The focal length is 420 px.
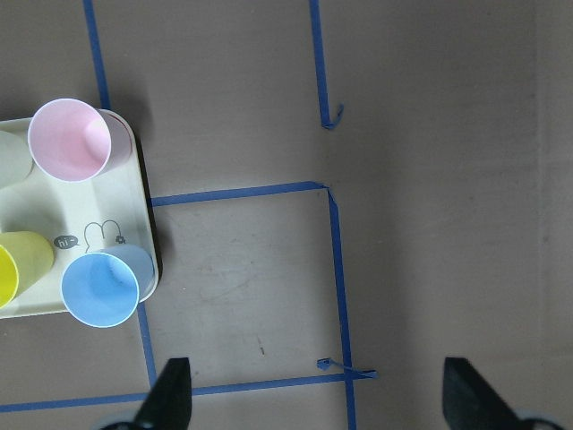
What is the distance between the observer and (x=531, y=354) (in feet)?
1.673

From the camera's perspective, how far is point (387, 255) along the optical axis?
48.8cm

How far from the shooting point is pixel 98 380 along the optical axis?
51.1cm

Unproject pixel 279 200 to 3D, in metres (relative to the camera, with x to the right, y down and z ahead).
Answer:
(-0.010, -0.019, 0.476)

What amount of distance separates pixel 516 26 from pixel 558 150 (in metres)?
0.145

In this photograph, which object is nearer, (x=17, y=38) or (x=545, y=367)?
(x=17, y=38)

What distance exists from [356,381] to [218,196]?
28.2cm

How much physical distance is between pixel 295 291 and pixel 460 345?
214 millimetres

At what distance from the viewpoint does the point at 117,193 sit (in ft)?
1.553

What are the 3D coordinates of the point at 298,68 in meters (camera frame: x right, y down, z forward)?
(0.011, -0.161, 0.452)

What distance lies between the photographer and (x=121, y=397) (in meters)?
0.514

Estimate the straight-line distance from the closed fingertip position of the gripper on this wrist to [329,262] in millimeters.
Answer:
330

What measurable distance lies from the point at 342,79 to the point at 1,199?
0.409 meters

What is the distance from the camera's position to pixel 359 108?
46.0 cm

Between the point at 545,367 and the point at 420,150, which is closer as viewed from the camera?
the point at 420,150

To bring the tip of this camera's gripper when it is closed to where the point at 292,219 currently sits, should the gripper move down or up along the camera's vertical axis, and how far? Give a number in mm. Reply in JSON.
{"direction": "up", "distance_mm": 55}

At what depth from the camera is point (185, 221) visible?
0.480m

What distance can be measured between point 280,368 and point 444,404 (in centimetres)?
38.8

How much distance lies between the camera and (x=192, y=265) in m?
0.488

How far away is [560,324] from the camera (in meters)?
0.504

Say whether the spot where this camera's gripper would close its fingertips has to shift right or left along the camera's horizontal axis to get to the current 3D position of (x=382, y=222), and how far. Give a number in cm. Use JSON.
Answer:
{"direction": "right", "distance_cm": 9.7}

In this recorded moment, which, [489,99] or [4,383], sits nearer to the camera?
[489,99]

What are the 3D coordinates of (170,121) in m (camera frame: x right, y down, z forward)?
(-0.131, -0.106, 0.461)

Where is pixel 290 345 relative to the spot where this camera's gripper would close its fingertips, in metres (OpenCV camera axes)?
(-0.010, 0.099, 0.345)

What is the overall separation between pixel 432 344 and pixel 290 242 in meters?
0.216
